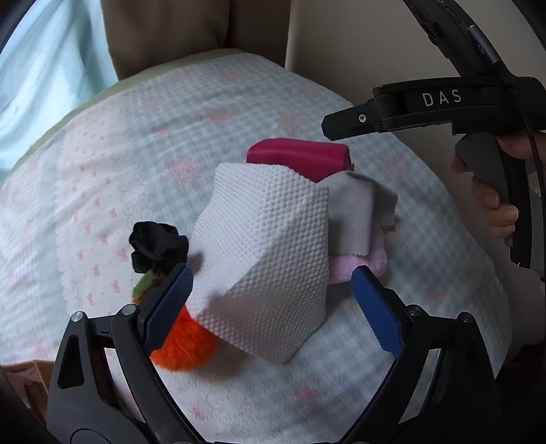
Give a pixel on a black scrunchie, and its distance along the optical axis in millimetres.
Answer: 157,246, 148 millimeters
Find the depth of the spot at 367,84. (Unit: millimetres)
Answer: About 408 millimeters
